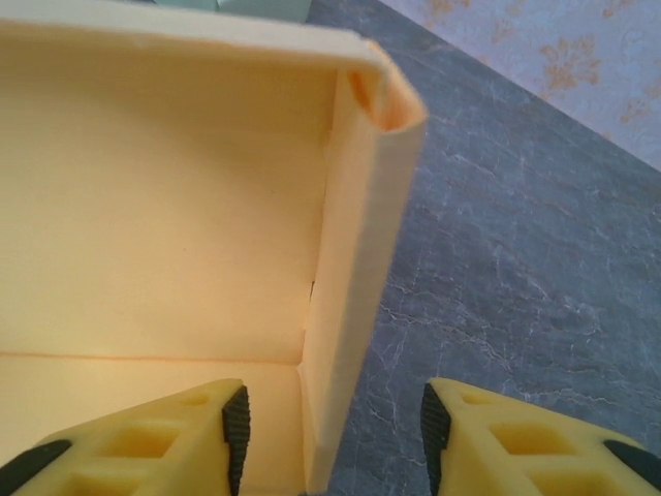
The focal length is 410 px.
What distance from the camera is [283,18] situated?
1.138ft

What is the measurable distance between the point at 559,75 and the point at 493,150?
12.8cm

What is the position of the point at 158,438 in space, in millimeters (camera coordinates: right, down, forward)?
(-31, 34, 71)

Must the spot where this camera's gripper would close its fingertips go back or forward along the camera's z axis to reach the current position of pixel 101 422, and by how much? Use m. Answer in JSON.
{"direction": "back", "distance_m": 0.024}

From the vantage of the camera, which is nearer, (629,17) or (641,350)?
(641,350)

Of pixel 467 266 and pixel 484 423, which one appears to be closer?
pixel 484 423

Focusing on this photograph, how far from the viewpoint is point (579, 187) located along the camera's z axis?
0.337 meters

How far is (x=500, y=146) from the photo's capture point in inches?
13.44

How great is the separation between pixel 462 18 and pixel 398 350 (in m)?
0.354

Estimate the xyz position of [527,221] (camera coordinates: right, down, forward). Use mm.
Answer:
(143, -17, 299)

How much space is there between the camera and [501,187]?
12.32 inches

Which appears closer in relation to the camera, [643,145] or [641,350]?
[641,350]

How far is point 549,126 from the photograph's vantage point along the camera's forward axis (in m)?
0.377

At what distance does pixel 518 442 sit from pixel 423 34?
1.414 ft

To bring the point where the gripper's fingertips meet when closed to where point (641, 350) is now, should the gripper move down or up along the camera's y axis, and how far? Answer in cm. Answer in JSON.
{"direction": "down", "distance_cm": 3.4}

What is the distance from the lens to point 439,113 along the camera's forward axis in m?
0.347

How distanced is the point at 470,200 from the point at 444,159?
0.041m

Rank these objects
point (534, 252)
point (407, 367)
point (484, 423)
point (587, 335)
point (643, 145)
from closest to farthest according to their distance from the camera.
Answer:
point (484, 423) → point (407, 367) → point (587, 335) → point (534, 252) → point (643, 145)

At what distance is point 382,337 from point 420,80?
254mm

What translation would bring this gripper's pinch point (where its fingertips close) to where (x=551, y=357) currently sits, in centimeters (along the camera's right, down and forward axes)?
(13.0, 3.2, 14.7)

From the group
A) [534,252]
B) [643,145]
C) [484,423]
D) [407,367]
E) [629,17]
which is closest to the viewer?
[484,423]

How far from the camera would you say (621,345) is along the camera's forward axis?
25.7 cm

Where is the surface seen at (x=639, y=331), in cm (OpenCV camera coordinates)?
(20.4, 5.8, 26.7)

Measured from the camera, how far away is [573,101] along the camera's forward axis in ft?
1.283

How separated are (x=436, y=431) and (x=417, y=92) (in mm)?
326

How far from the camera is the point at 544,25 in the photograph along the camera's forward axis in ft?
1.208

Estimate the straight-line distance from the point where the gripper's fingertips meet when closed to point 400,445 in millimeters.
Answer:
122
